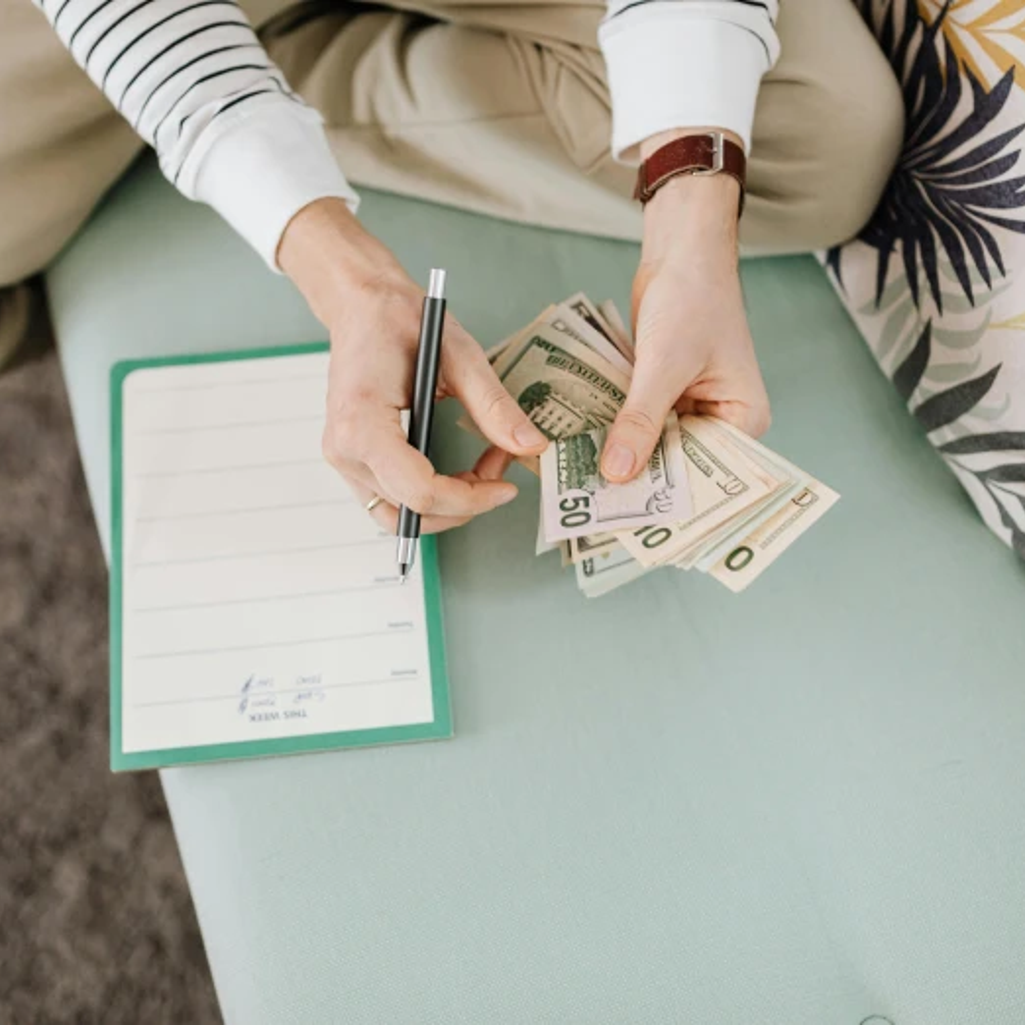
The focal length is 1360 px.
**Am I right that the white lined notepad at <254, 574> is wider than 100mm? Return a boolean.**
true

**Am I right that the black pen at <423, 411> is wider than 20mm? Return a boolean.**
false

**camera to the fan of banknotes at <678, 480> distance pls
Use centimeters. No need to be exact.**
about 69cm

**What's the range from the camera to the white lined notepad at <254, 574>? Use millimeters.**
about 760mm

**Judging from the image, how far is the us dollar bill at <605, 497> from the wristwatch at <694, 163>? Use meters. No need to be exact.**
about 0.19m

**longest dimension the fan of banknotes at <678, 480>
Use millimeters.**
about 179mm

